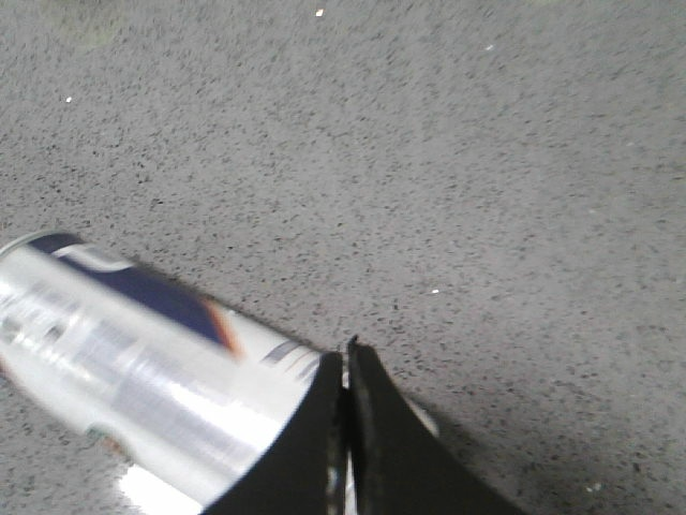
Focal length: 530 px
| the can at (162,376) z distance from camera (meters) | 0.216 |
| the surface at (462,315) distance to camera (meters) | 0.282 |
| sensor-to-surface at (639,357) distance (meters) | 0.264 |
| the surface at (173,120) depth from viewpoint (meters) | 0.361 |
| the surface at (406,84) z distance from camera (meters) | 0.356 |
| distance from camera to the surface at (97,233) (meters) | 0.327 |
| the surface at (528,261) range from camera (meters) | 0.292 |
